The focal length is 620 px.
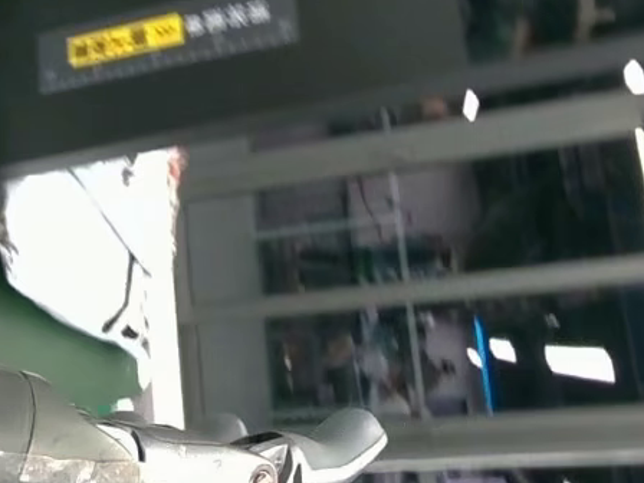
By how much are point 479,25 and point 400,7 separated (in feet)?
0.168

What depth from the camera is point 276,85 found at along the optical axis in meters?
0.429

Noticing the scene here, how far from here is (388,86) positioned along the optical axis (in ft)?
1.371

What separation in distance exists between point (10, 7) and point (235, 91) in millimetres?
211

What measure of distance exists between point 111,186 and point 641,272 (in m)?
2.291

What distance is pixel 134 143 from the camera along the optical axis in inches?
17.48

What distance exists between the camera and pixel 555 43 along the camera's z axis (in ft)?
1.347

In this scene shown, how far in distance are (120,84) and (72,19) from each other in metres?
0.072

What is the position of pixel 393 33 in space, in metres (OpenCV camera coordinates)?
(0.045, -0.137, 0.422)

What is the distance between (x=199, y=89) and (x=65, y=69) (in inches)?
4.47

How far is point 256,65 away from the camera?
1.422ft

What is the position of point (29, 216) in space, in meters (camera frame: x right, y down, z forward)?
(-0.265, -0.023, 0.530)

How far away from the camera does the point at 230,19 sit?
1.448 ft

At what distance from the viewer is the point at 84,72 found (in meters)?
0.453

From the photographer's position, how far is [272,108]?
1.403ft

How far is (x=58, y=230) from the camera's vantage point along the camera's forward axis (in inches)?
22.23

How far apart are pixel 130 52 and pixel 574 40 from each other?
11.76 inches

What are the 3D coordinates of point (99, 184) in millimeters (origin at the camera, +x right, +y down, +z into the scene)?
(-222, -57, 596)
